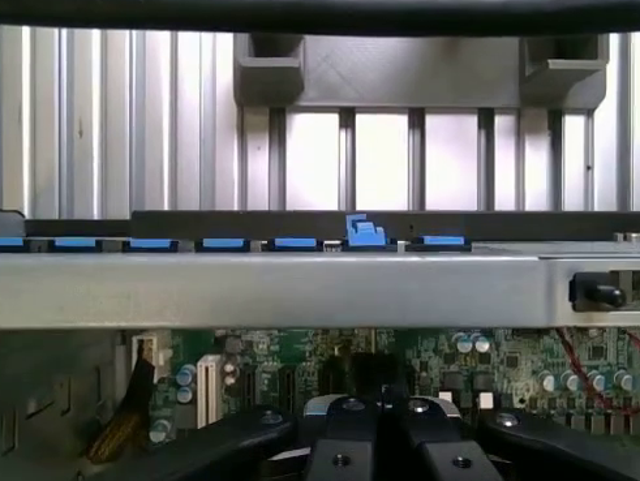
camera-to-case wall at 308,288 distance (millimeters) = 119
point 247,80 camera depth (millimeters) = 267
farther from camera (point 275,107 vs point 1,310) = point 275,107
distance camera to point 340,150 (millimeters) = 289
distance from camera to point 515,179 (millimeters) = 289
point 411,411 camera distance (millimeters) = 116
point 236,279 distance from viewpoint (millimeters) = 119
